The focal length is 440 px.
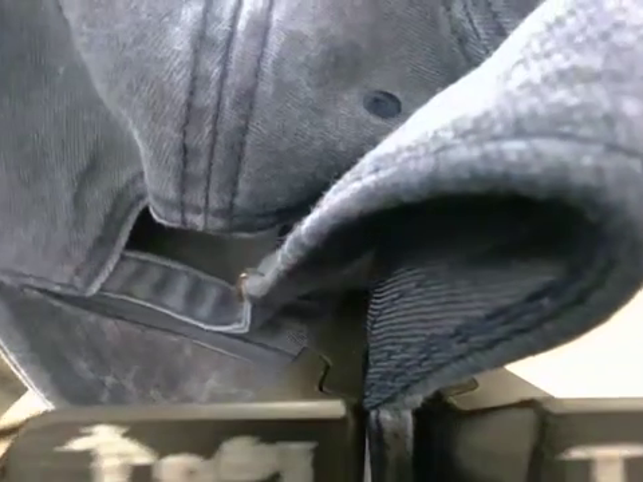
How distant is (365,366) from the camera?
68 mm

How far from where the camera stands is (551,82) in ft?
0.197

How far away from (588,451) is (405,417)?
1.30 inches

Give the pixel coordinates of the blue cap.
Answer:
(354, 174)

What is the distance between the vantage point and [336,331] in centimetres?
8.1

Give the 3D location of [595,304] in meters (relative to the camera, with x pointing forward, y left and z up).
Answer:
(0.059, -0.038, -0.009)

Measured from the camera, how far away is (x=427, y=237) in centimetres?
7.7

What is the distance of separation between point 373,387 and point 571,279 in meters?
0.033

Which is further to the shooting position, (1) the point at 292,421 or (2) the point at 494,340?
(2) the point at 494,340

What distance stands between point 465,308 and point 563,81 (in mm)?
36

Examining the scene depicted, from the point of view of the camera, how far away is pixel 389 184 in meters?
0.064

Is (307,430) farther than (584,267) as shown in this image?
No

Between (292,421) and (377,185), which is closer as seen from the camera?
(292,421)

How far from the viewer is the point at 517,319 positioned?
0.062m

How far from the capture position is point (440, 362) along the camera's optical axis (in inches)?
2.56

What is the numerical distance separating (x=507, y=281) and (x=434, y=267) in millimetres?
13

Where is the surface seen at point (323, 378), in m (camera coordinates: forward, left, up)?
(0.064, 0.000, -0.020)

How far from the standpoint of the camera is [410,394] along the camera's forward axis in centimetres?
6.5
